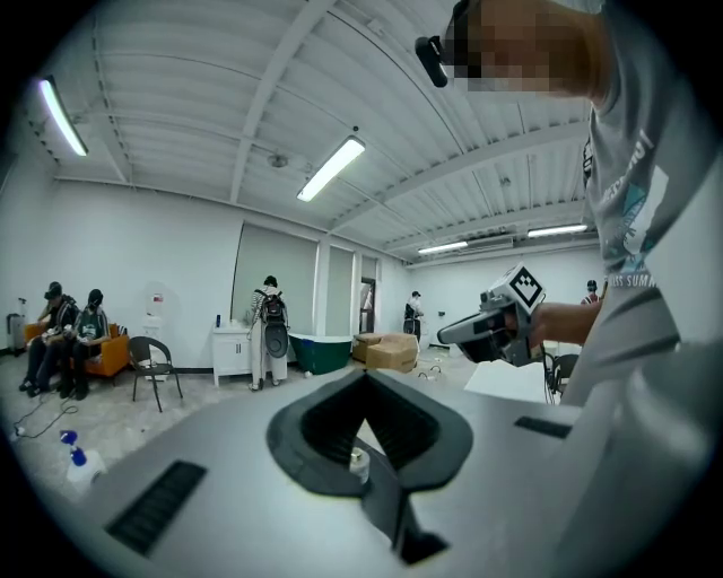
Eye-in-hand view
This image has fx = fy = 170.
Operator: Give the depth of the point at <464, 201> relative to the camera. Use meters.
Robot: 2.312 m
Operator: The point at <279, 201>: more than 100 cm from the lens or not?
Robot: yep
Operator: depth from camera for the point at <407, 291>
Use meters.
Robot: 5.227 m
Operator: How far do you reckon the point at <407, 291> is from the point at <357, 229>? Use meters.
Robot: 2.615 m
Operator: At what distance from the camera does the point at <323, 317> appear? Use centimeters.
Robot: 328.3 cm
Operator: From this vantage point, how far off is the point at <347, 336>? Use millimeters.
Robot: 3674 mm
